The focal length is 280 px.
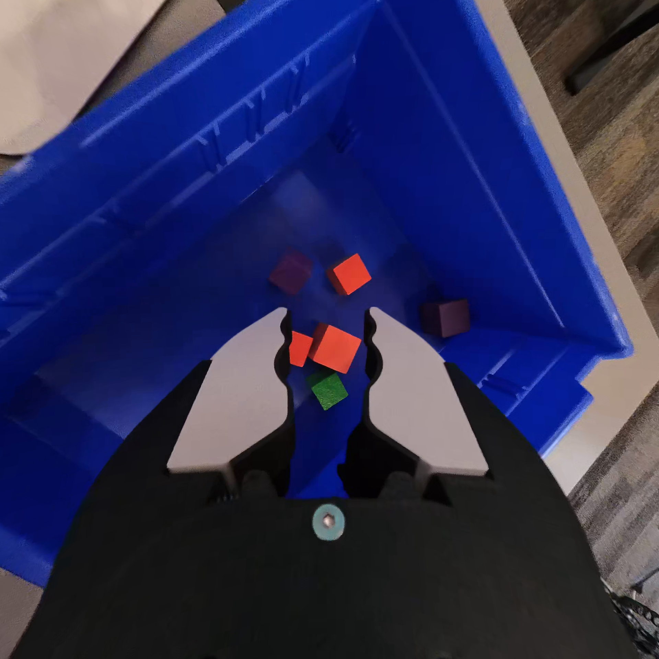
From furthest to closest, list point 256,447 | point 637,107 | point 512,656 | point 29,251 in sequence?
point 637,107 → point 29,251 → point 256,447 → point 512,656

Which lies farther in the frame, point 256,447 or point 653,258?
point 653,258

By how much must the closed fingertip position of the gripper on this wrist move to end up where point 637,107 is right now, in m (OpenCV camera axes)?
(1.370, -0.981, 1.087)

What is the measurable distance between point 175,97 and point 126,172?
0.096 feet

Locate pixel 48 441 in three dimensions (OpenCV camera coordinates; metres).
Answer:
(-0.166, 0.067, 0.164)

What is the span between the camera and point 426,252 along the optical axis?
0.208 metres

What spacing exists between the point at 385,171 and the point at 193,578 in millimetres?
205

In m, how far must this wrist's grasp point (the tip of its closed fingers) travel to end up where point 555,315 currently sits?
0.135

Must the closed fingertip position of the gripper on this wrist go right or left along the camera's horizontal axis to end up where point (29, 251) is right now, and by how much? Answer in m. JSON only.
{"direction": "left", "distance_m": 0.097}

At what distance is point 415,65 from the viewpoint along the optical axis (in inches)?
4.83

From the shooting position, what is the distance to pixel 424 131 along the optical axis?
14.2 cm

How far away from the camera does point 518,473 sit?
0.202 ft

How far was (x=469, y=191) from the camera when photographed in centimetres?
14.7

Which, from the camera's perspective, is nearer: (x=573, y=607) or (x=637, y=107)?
(x=573, y=607)

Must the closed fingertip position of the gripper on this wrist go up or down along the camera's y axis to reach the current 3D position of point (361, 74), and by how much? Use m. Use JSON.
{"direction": "up", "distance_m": 0.124}

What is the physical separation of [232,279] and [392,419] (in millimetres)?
146

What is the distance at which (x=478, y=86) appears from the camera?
113mm

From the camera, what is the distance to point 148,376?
17.5 centimetres

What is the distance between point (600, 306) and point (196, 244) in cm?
22.6

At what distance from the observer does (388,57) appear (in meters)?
0.128

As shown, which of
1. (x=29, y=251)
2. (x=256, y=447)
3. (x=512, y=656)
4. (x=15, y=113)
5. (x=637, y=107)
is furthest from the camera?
(x=637, y=107)

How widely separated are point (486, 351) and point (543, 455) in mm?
80

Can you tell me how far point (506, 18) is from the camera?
8.44 inches

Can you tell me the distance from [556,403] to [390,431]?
13.4 cm

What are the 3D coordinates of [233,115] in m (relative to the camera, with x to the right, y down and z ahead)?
(-0.037, -0.083, 0.108)

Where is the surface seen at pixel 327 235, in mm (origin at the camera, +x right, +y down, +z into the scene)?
(-2, -67, 196)
